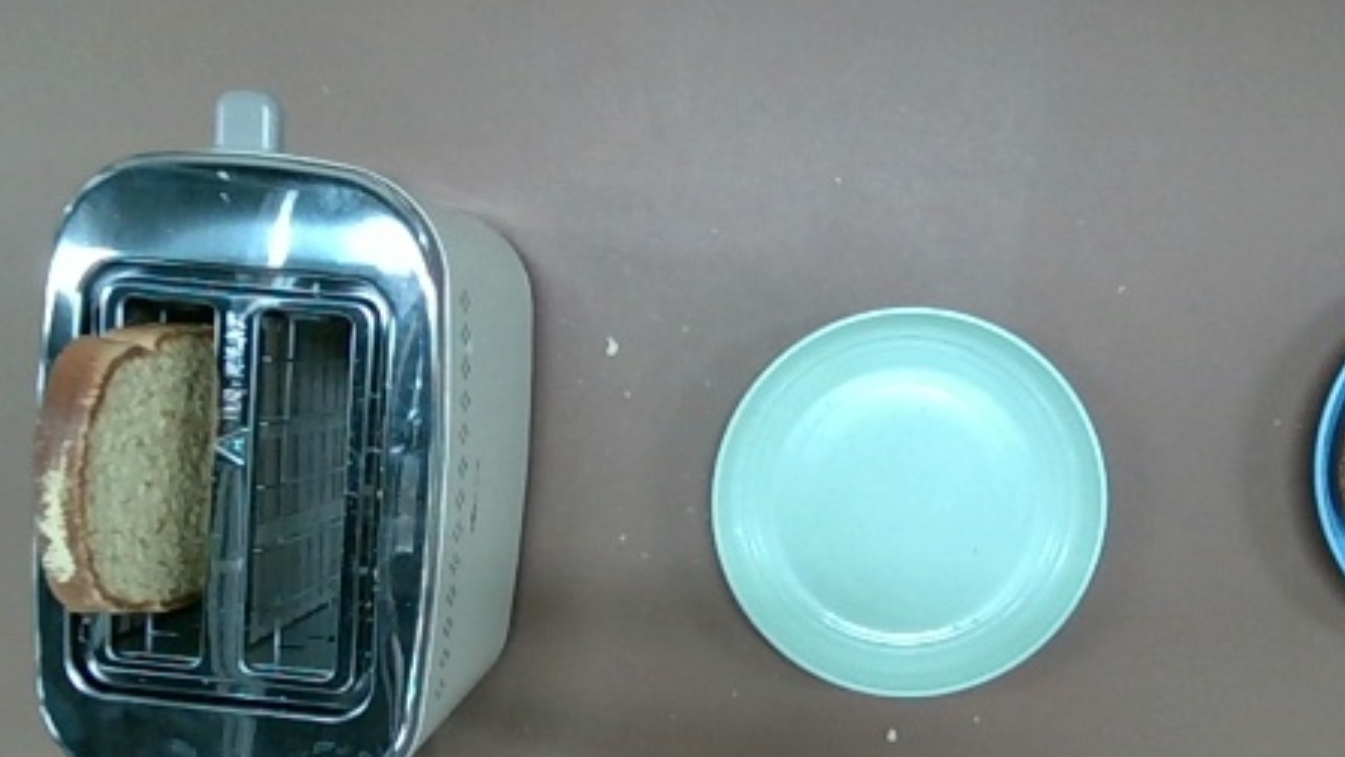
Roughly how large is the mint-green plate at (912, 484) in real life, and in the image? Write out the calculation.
Physical span ≈ 19.8 cm
Edges: (713, 502), (1105, 502)
Apparent span = 1105 − 713 = 392 px
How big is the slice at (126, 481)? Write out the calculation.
Physical span ≈ 10.1 cm
Edges: (126, 330), (126, 610)
Apparent span = 610 − 330 = 280 px
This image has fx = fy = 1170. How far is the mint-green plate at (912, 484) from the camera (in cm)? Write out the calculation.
Depth = focal length × physical span ÷ apparent span = 1170 × 19.8 ÷ 392 = 59.1 cm
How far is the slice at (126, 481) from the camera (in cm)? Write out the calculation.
Depth = focal length × physical span ÷ apparent span = 1170 × 10.1 ÷ 280 = 42.2 cm
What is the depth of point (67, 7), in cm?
59.7
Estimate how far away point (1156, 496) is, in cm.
61.0
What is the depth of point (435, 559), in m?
0.444
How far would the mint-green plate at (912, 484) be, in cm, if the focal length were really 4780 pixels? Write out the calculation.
Depth = focal length × physical span ÷ apparent span = 4780 × 19.8 ÷ 392 = 241.4 cm
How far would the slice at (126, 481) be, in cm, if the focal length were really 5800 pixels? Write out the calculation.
Depth = focal length × physical span ÷ apparent span = 5800 × 10.1 ÷ 280 = 209.2 cm
